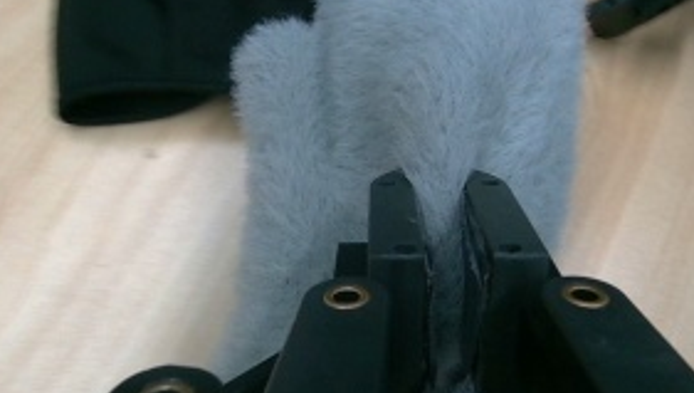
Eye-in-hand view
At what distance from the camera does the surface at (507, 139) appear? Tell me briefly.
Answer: It's 12.5 centimeters away.
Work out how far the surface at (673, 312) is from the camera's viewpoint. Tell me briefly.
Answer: Its depth is about 17.4 centimeters.
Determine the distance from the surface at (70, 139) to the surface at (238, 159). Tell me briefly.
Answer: Around 5.6 centimeters, point to point.
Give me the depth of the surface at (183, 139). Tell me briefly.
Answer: The surface at (183, 139) sits about 19.3 centimeters away.
